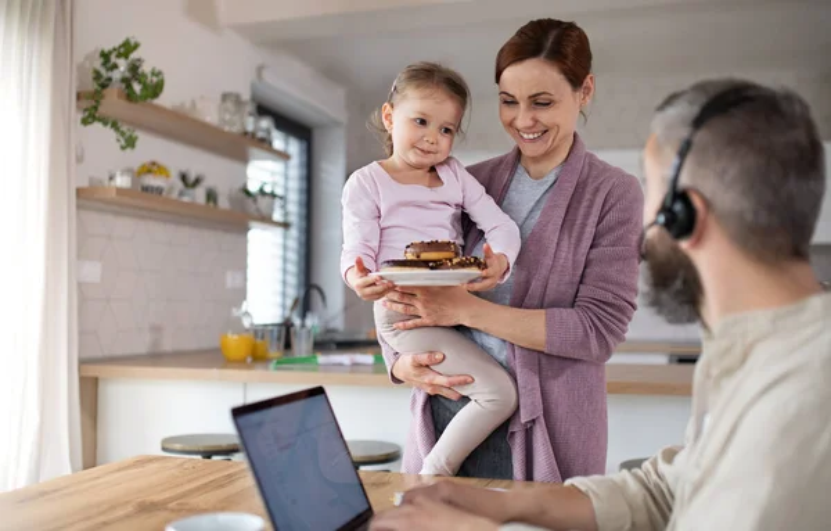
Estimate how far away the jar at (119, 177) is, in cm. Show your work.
Edge pixels: (107, 178), (135, 178)
Physical span: about 12.1 cm
Span in pixels = 135 - 107 = 28 px
Focal length: about 810 px
Depth = focal length * physical span / span in pixels = 810 * 12.1 / 28 = 350.0 cm
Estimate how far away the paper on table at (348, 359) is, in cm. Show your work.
Edge pixels: (316, 360), (374, 359)
Physical span: about 23.5 cm
Span in pixels = sqrt((374 - 316)^2 + (360 - 359)^2) = 58 px
Depth = focal length * physical span / span in pixels = 810 * 23.5 / 58 = 328.2 cm
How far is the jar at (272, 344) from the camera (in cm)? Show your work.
Edge pixels: (269, 323), (269, 360)
Physical span: about 17.1 cm
Span in pixels = 360 - 323 = 37 px
Depth = focal length * physical span / span in pixels = 810 * 17.1 / 37 = 374.4 cm
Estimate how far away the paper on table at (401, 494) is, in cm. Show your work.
Edge pixels: (393, 503), (504, 488)
Physical span: about 17.4 cm
Span in pixels = sqrt((504 - 393)^2 + (503 - 488)^2) = 112 px
Depth = focal length * physical span / span in pixels = 810 * 17.4 / 112 = 125.8 cm
